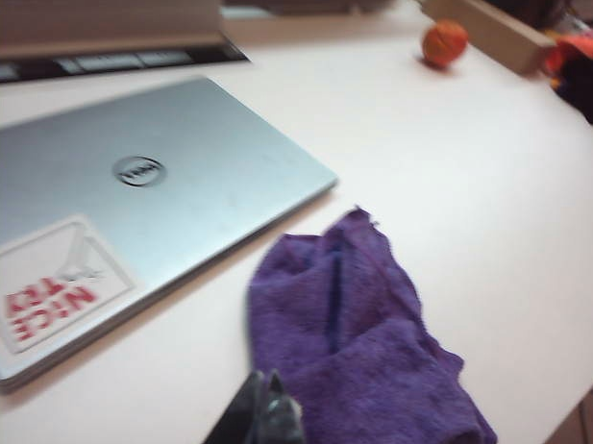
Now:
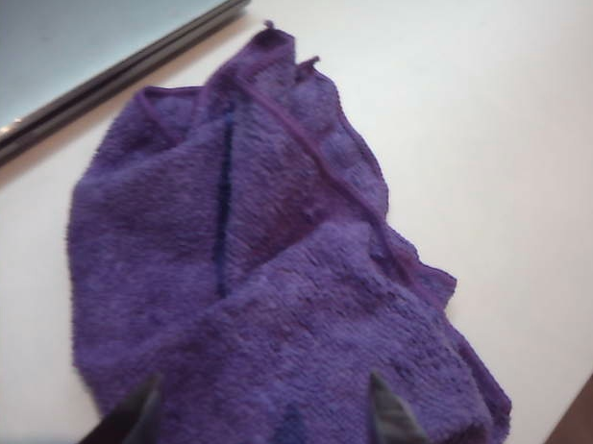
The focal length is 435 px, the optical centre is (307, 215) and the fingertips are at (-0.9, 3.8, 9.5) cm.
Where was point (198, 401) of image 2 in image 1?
[329, 403]
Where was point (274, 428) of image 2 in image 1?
[368, 420]
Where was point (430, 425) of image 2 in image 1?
[450, 427]
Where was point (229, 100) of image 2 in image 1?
[330, 244]
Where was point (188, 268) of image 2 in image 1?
[312, 337]
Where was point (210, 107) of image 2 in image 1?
[322, 248]
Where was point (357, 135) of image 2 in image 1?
[402, 270]
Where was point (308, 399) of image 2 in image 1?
[385, 409]
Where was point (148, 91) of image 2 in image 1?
[285, 236]
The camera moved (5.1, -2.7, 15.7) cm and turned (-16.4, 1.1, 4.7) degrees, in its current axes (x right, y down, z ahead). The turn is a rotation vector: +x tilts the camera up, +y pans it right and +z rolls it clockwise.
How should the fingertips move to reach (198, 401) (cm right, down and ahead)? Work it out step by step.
Match in image 1: (329, 403)
Lens distortion: small
With the camera's turn undone = (329, 403) rotated by (16.4, -1.1, -4.7) degrees = (329, 266)
Disparity in y = 266 − 401 = -135 px
Pixels from centre = 266 − 215 = 51 px
Depth = (focal length × move down − pixels from centre × move ahead) / disparity = (435 × (-2.7) − 51 × 15.7) / (-135) = (-1174.5 − 800.7) / (-135) = -1975.2 / (-135) = 14.6 cm
Right of the camera = (x − centre x) × depth / focal length = (198 − 307) × 14.6 / 435 = -3.7 cm
Down from the camera = (y − centre y) × depth / focal length = (401 − 215) × 14.6 / 435 = 6.2 cm
Offset = (right, down, depth) − fingertips = (-3.7, 6.2, 14.6) − (-0.9, 3.8, 9.5) = (-2.8, 2.4, 5.1) cm
Between the fingers? no
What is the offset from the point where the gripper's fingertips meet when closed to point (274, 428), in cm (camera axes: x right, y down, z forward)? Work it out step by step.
Match in image 1: (368, 420)
Lens distortion: small
With the camera's turn undone = (368, 420) rotated by (16.4, -1.1, -4.7) degrees = (365, 278)
Disparity in y = 278 − 428 = -150 px
Pixels from centre = 278 − 215 = 63 px
Depth = (focal length × move down − pixels from centre × move ahead) / disparity = (435 × (-2.7) − 63 × 15.7) / (-150) = (-1174.5 − 989.1) / (-150) = -2163.6 / (-150) = 14.4 cm
Right of the camera = (x − centre x) × depth / focal length = (274 − 307) × 14.4 / 435 = -1.1 cm
Down from the camera = (y − centre y) × depth / focal length = (428 − 215) × 14.4 / 435 = 7.1 cm
Offset = (right, down, depth) − fingertips = (-1.1, 7.1, 14.4) − (-0.9, 3.8, 9.5) = (-0.2, 3.3, 4.9) cm
Between the fingers? no
